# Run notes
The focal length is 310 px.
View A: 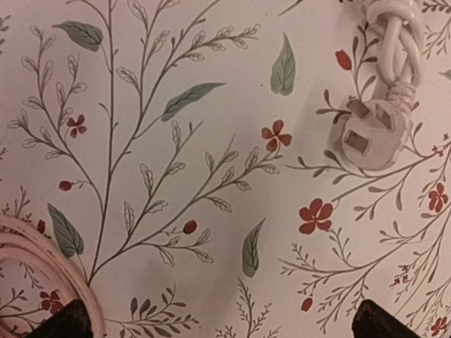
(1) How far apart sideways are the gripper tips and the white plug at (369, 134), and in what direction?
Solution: Approximately 2.6 inches to the right.
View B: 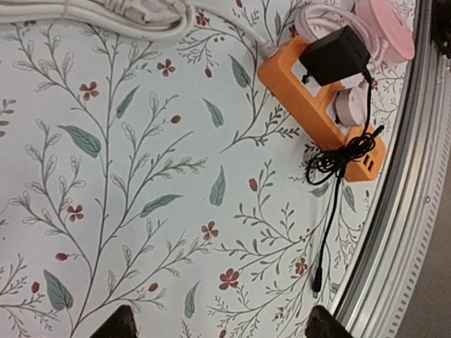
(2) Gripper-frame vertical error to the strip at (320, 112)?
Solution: A correction of 0.6 inches up.
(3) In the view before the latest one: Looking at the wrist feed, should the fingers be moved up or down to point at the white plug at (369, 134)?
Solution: Up, as the camera sees it.
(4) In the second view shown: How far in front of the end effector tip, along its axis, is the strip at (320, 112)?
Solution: 7.7 inches more.
